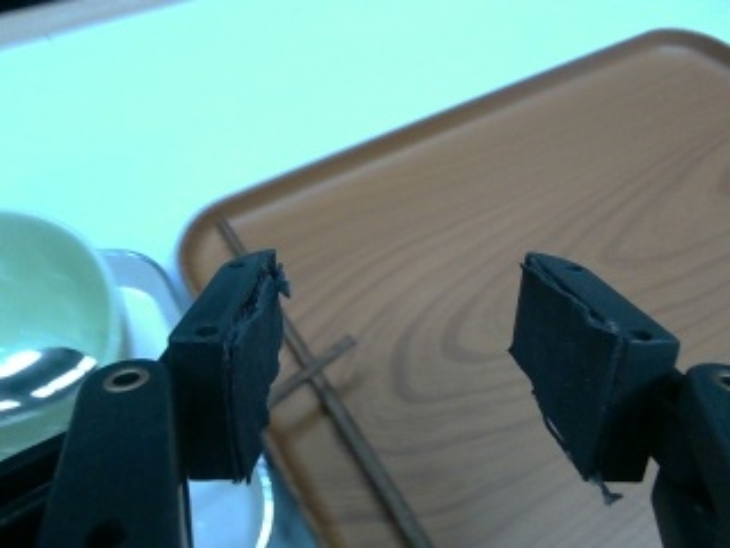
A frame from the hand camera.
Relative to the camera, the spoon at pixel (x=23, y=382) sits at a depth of one hundred sixty-eight millimetres.
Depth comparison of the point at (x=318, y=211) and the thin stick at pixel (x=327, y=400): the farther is the point at (x=318, y=211).
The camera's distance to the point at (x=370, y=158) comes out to two hundred seventy millimetres.
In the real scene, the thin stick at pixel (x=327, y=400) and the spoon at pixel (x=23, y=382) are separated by one hundred seven millimetres, point to point.
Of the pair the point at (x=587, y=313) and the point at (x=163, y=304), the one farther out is the point at (x=163, y=304).
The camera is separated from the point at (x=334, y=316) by two hundred fourteen millimetres.
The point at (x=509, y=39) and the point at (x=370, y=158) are one hundred seventy-two millimetres apart.
